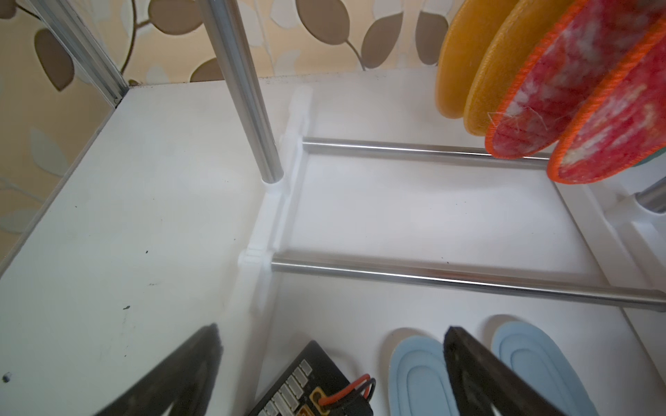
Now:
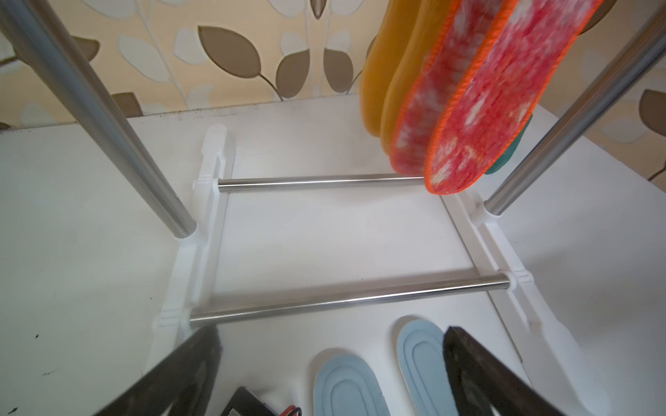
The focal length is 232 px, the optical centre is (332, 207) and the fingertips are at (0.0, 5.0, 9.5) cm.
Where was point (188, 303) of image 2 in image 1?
[270, 247]
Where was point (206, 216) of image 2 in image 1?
[290, 168]
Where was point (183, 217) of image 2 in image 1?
[274, 164]
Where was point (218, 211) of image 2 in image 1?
[300, 167]
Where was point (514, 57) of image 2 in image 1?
out of view
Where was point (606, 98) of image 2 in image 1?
out of view
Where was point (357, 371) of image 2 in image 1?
[439, 360]
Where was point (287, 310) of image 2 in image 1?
[366, 275]
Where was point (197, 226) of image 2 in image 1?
[283, 175]
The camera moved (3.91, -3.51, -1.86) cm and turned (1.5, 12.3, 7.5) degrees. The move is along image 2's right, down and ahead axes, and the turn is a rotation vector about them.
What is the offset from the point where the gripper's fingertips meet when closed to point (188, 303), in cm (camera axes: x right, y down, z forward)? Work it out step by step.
Same point in image 1: (270, 247)
Lens distortion: small, but non-square pixels can throw off triangulation
Depth ≈ 22.3 cm
Right of the camera ≈ -13.9 cm
Down from the camera ≈ 8.7 cm
From the fingertips = (right, down, depth) − fingertips = (-13.9, 8.7, 22.3) − (0.0, 5.0, 9.5) = (-13.9, 3.7, 12.8) cm
Would closing now pinch that exact spot? no
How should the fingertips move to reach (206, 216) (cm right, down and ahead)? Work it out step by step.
Same point in image 1: (290, 168)
Lens distortion: small, but non-square pixels can throw off triangulation
Depth ≈ 27.5 cm
Right of the camera = (x − centre x) × depth ÷ focal length = (206 − 332) × 27.5 ÷ 232 = -14.9 cm
Down from the camera = (y − centre y) × depth ÷ focal length = (216 − 207) × 27.5 ÷ 232 = 1.1 cm
From the fingertips = (right, down, depth) − fingertips = (-14.9, 1.1, 27.5) − (0.0, 5.0, 9.5) = (-14.9, -3.9, 18.0) cm
Would closing now pinch that exact spot? no
